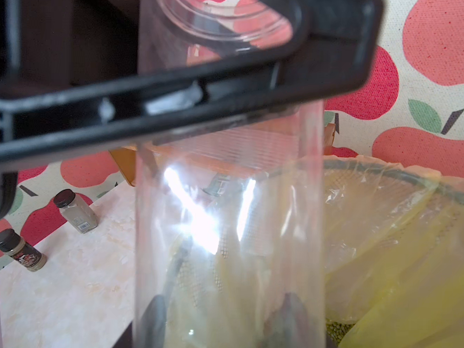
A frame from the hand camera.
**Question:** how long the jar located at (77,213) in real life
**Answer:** 11.2 centimetres.

